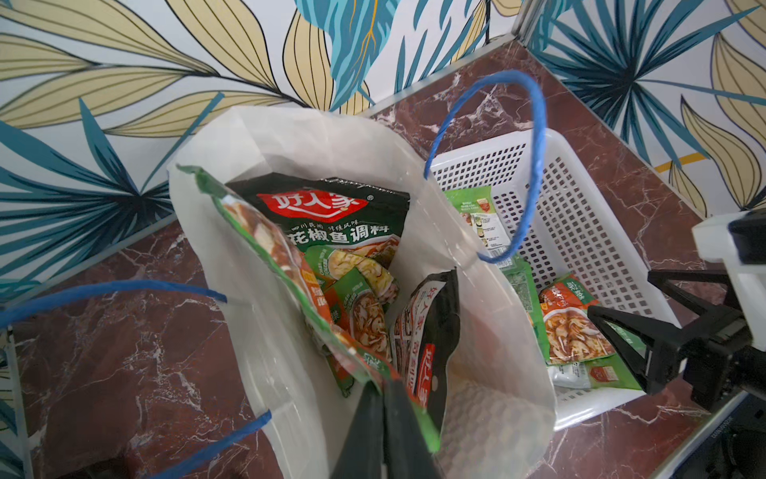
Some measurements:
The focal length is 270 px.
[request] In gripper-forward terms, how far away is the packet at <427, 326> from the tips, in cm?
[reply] The packet at <427, 326>: 10.9 centimeters.
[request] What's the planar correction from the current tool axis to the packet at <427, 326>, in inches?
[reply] You'd move 1.5 inches right and 3.0 inches down.
